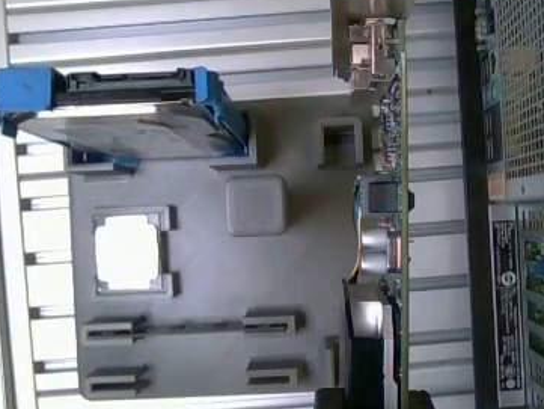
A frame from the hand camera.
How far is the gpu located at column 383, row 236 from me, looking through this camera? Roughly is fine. 6 in
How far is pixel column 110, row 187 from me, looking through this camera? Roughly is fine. 17 in
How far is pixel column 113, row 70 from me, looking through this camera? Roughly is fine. 17 in
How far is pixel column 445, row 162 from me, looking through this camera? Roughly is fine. 17 in
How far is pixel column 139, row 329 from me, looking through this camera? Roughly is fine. 17 in
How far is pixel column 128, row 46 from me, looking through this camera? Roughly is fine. 17 in
